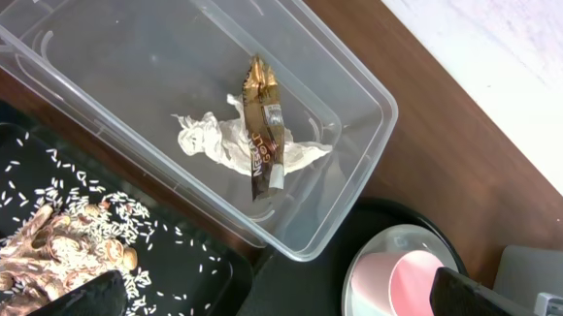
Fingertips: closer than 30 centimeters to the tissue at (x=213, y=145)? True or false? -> true
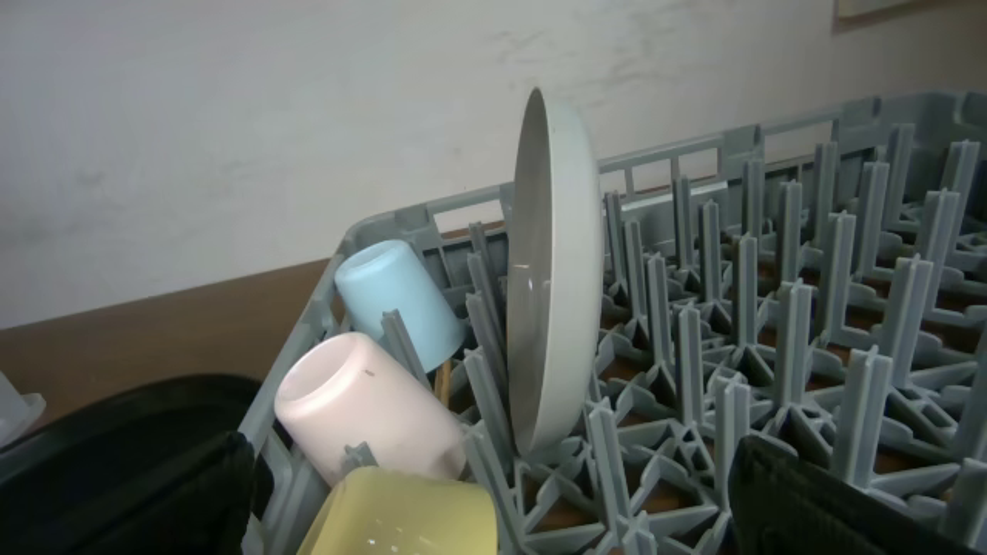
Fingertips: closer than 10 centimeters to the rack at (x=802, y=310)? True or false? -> false
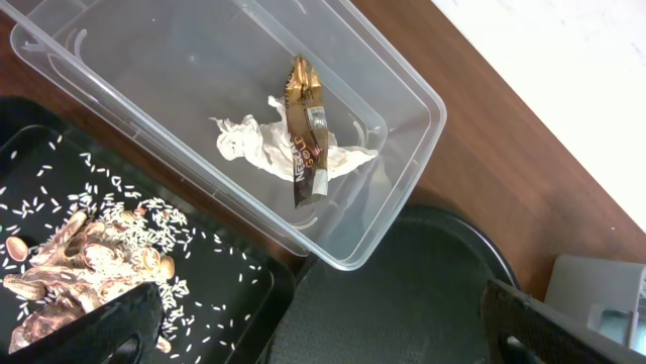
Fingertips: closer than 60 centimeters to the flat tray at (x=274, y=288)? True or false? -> true
